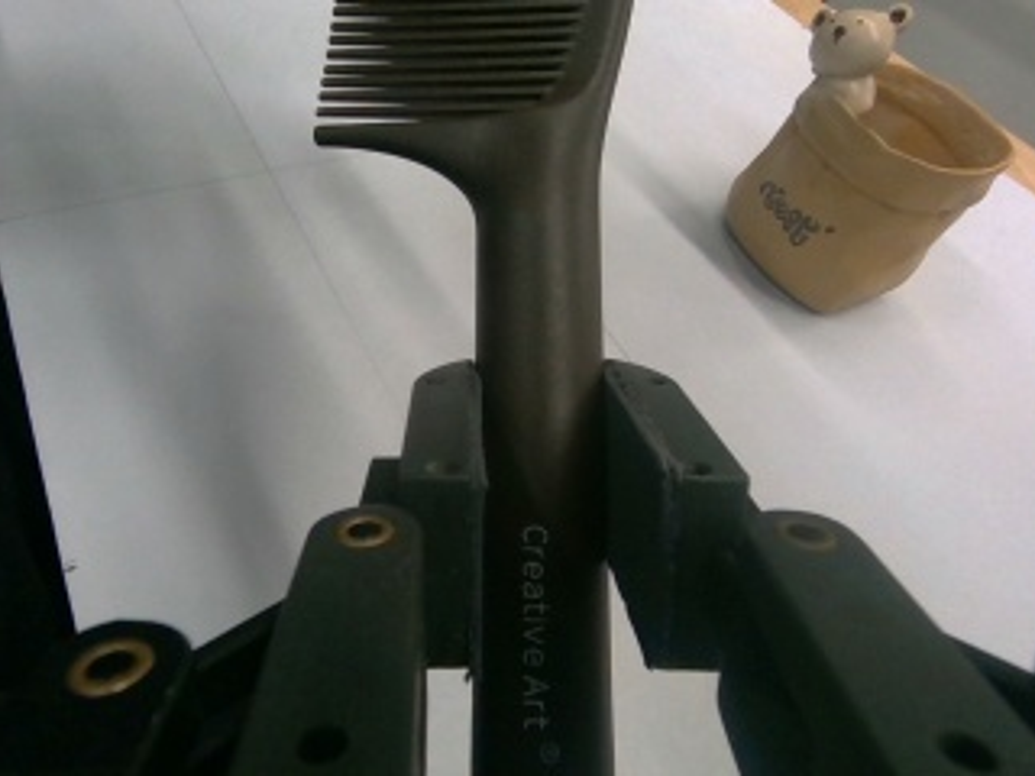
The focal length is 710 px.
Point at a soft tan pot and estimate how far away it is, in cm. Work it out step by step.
Location: (858, 185)
Edges: (791, 116), (929, 243)
Apparent size = √((929 − 791)² + (243 − 116)²) = 188 px
Real size ≈ 7.3 cm
Depth = focal length × real size / apparent size = 710 × 7.3 / 188 = 27.6 cm
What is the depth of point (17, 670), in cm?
18.2
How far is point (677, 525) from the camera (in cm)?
7.0
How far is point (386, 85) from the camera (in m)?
0.094
